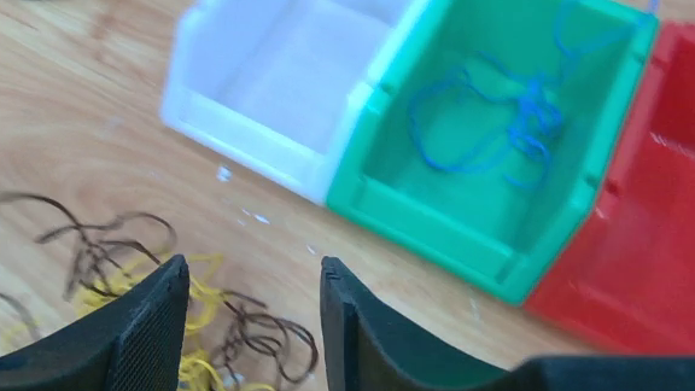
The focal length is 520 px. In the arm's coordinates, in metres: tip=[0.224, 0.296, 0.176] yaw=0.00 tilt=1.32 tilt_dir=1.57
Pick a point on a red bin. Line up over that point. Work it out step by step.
Red bin: pixel (666, 282)
Where the gripper would land: (274, 364)
Gap right in the image ~ 0.236 m
Gap up in the image ~ 0.045 m
Image right, in the arm's axes = (cos(yaw), sin(yaw)) = (cos(0.00), sin(0.00)) = (1.000, 0.000)
Image up, in the arm's axes = (-sin(yaw), cos(yaw)) = (0.000, 1.000)
Move = gap right * image right + gap up * image up = 0.236 * (1.000, 0.000) + 0.045 * (0.000, 1.000) = (0.236, 0.045) m
New position = tip + move = (0.224, 0.296) + (0.236, 0.045) = (0.460, 0.341) m
Distance to move = sqrt(0.236**2 + 0.045**2) = 0.240 m
Lined up before the move (within 0.02 m)? 0.240 >= 0.02, so no
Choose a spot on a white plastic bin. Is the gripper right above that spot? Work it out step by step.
White plastic bin: pixel (297, 24)
Where the gripper would land: (274, 364)
Gap right in the image ~ 0.018 m
Gap up in the image ~ 0.251 m
Image right, in the arm's axes = (cos(yaw), sin(yaw)) = (cos(0.00), sin(0.00)) = (1.000, 0.000)
Image up, in the arm's axes = (-sin(yaw), cos(yaw)) = (0.000, 1.000)
Move = gap right * image right + gap up * image up = 0.018 * (1.000, 0.000) + 0.251 * (0.000, 1.000) = (0.018, 0.251) m
New position = tip + move = (0.224, 0.296) + (0.018, 0.251) = (0.242, 0.547) m
Distance to move = sqrt(0.018**2 + 0.251**2) = 0.252 m
Lined up (within 0.02 m)? 0.252 >= 0.02, so no
